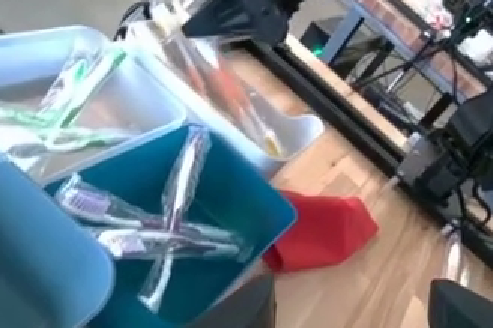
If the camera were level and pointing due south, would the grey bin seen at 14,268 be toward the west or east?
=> east
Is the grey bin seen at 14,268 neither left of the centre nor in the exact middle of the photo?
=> no
